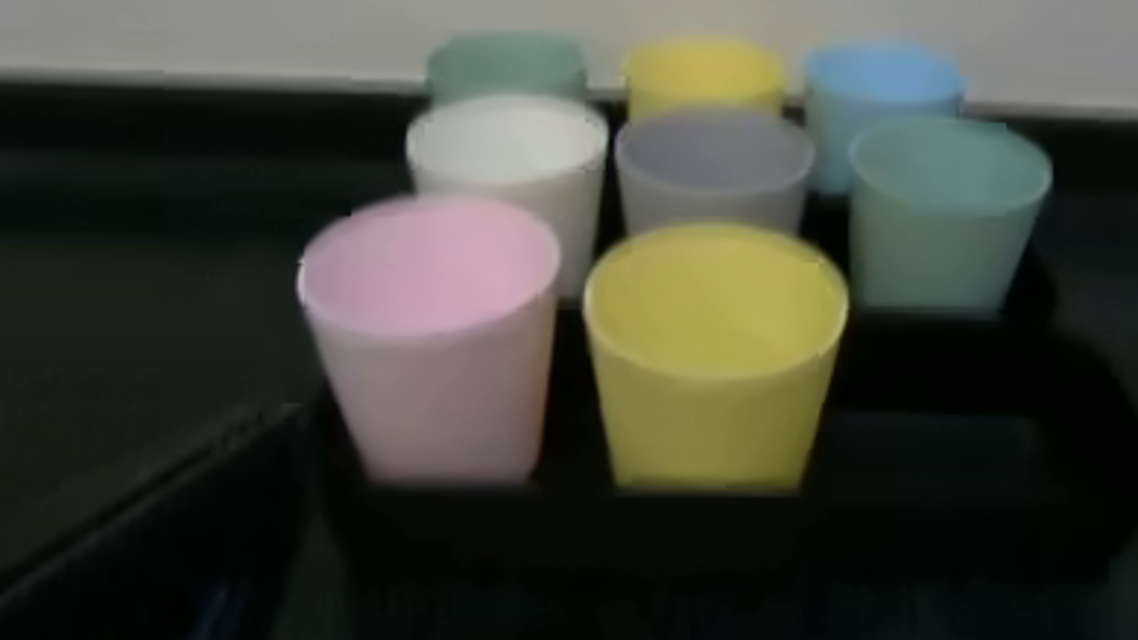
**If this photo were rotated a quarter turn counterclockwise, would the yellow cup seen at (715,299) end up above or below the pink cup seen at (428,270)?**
Above

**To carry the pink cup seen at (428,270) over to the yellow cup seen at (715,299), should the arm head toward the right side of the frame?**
Yes

